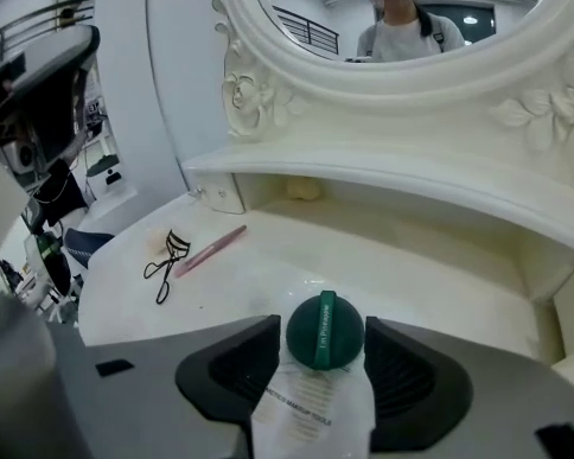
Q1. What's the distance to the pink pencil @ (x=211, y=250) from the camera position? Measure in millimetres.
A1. 226

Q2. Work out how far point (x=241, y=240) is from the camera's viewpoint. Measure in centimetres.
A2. 23.9

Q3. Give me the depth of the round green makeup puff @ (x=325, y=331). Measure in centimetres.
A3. 8.4

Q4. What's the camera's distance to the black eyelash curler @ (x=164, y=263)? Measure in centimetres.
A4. 21.8

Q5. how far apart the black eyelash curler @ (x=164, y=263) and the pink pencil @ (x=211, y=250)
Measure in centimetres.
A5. 6.7

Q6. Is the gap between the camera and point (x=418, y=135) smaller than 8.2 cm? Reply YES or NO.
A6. NO

